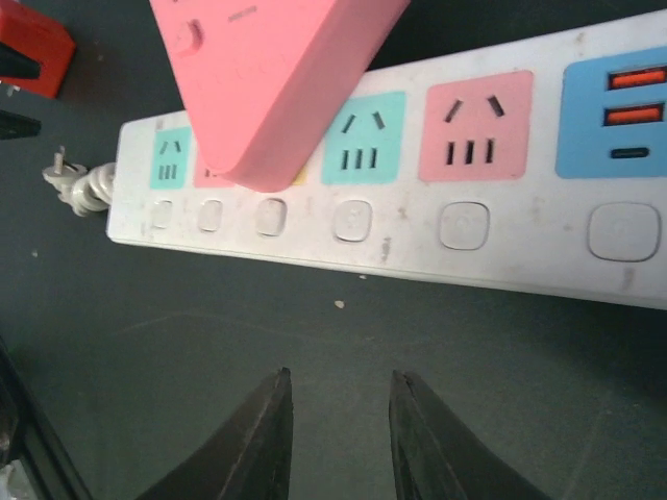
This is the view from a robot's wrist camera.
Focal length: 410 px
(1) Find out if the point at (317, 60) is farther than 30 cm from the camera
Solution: No.
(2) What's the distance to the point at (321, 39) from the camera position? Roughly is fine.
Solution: 13 cm.
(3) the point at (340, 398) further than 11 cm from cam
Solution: Yes.
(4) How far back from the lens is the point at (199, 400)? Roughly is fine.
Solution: 24 cm.
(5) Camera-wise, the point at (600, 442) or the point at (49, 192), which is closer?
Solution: The point at (600, 442).
